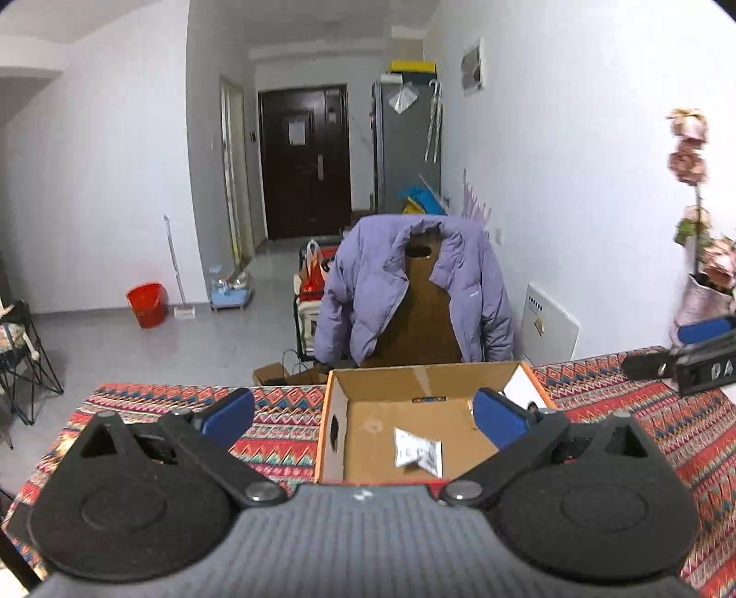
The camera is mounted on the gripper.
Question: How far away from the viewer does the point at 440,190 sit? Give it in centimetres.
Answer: 279 centimetres

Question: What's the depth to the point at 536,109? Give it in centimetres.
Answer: 118 centimetres

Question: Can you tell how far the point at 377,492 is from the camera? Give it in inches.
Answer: 2 inches

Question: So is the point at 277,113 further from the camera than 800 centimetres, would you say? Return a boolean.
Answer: false

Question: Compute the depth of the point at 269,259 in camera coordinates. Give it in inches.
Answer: 153 inches

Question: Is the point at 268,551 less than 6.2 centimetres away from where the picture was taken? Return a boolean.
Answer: true

